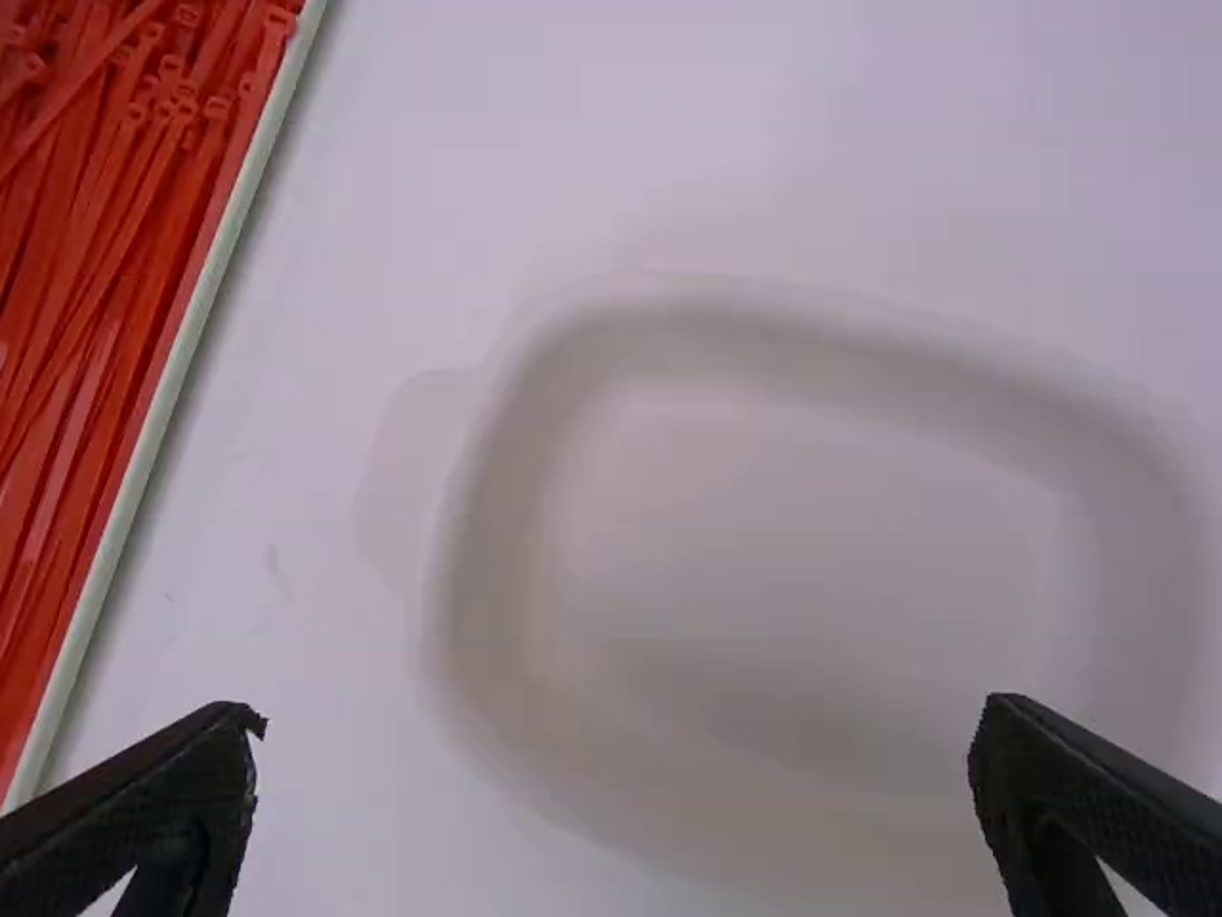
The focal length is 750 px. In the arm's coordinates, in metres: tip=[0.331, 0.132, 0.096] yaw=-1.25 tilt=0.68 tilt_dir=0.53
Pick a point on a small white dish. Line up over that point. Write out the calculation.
Small white dish: at (804, 556)
Spot straight below the gripper: (693, 675)
Gap right in the picture ≈ 0.033 m
Gap up in the picture ≈ 0.034 m
Picture right, in the arm's axes = (cos(yaw), sin(yaw)) = (cos(-1.25), sin(-1.25)) = (0.315, -0.949)
Picture up, in the arm's axes = (-sin(yaw), cos(yaw)) = (0.949, 0.315)
Move = gap right × picture right + gap up × picture up = 0.033 × (0.315, -0.949) + 0.034 × (0.949, 0.315) = (0.043, -0.021) m
Goal = tip + move = (0.331, 0.132) + (0.043, -0.021) = (0.374, 0.111) m
Distance to move = √(0.043² + (-0.021)²) = 0.048 m
Lined up before moving (within 0.02 m)? 0.048 ≥ 0.02, so no
